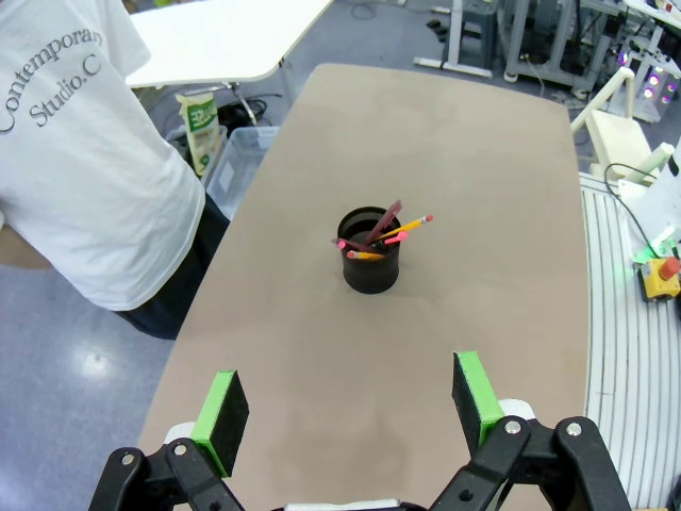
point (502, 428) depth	9cm
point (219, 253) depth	61cm
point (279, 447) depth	46cm
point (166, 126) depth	225cm
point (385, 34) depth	263cm
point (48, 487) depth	122cm
